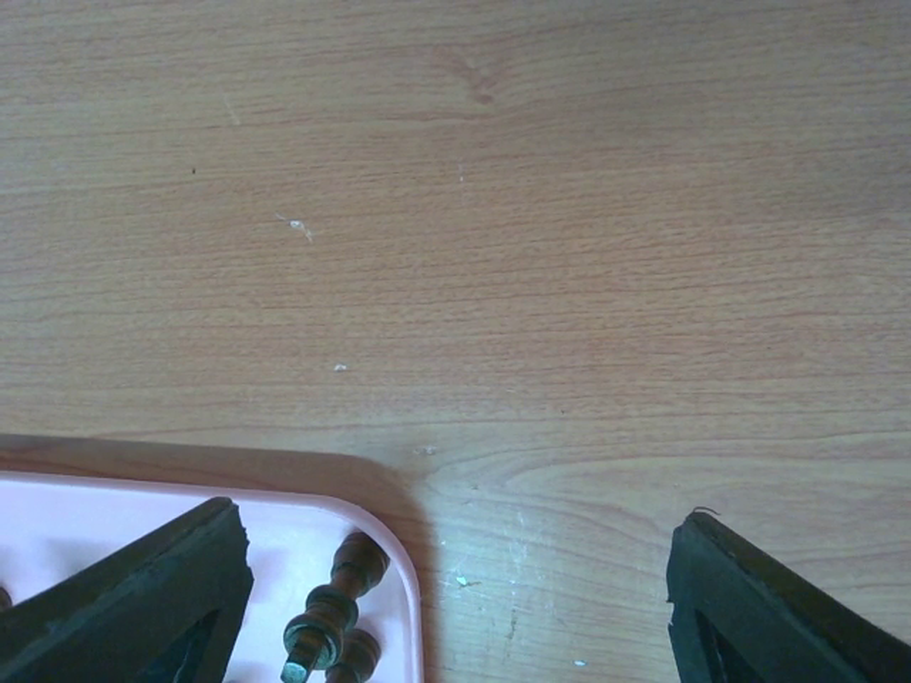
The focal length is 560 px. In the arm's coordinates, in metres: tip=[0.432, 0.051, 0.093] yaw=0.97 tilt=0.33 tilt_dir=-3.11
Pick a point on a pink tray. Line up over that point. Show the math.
Pink tray: pixel (64, 522)
Spot straight below the gripper: (515, 403)
Offset right in the image ~ -0.177 m
Offset up in the image ~ -0.061 m
Image right, in the arm's axes = (cos(yaw), sin(yaw)) = (cos(0.97), sin(0.97)) = (0.565, 0.825)
Image up, in the arm's axes = (-sin(yaw), cos(yaw)) = (-0.825, 0.565)
Move = offset right * image right + offset up * image up = -0.177 * (0.565, 0.825) + (-0.061) * (-0.825, 0.565) = (-0.050, -0.180) m
Goal = tip + move = (0.432, 0.051) + (-0.050, -0.180) = (0.382, -0.129) m
Distance to move = sqrt((-0.050)**2 + (-0.180)**2) = 0.187 m
Lined up to begin with (within 0.02 m)? 0.187 >= 0.02, so no
